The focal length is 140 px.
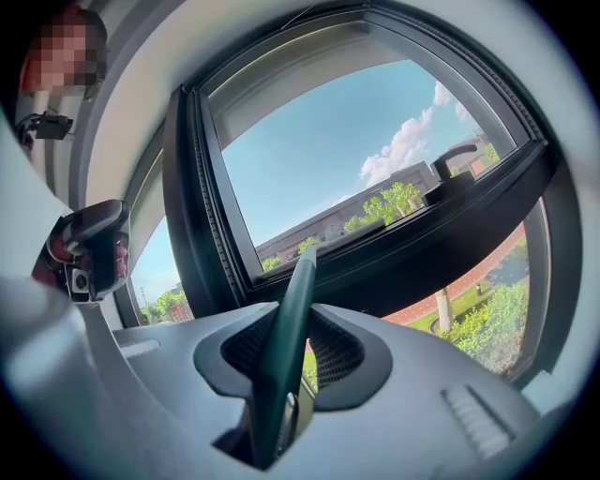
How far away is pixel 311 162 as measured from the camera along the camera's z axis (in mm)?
386

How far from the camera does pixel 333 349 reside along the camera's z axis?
7.0cm

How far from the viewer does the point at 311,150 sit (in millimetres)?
385

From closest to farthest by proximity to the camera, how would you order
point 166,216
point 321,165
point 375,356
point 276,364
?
point 375,356 < point 276,364 < point 166,216 < point 321,165

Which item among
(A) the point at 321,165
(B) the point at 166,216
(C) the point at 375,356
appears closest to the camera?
(C) the point at 375,356

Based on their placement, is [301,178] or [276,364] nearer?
[276,364]

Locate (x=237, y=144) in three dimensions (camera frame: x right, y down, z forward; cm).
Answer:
(-21.3, -32.5, 42.5)

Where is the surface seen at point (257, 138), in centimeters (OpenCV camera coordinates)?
(-13.9, -33.3, 41.2)

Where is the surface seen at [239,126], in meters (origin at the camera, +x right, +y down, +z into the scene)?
(-0.208, -0.392, 0.404)

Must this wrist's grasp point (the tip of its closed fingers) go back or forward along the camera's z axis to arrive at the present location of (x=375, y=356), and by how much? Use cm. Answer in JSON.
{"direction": "back", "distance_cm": 6.4}

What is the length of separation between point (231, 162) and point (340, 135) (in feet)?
1.211

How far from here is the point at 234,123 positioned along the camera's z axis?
0.406 m

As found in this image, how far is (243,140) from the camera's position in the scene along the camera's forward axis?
0.421 meters

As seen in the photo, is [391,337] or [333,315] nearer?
[391,337]

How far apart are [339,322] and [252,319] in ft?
0.157

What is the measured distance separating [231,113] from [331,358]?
2.273 feet

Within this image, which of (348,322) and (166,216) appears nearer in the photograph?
(348,322)

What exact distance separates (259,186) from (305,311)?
1.324ft

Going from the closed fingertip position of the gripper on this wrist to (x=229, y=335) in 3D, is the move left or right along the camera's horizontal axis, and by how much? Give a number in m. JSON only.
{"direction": "left", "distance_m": 0.024}

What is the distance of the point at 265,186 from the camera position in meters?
0.413

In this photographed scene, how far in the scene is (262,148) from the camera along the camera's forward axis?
16.10 inches

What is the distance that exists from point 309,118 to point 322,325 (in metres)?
0.528

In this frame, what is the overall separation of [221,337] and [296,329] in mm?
52

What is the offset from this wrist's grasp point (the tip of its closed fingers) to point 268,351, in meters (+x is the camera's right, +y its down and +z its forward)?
(-0.012, 0.017, -0.033)

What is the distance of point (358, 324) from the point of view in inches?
2.51

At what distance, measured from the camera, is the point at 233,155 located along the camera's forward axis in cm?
42.8

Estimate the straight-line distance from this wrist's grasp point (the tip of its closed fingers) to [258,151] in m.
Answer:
0.467
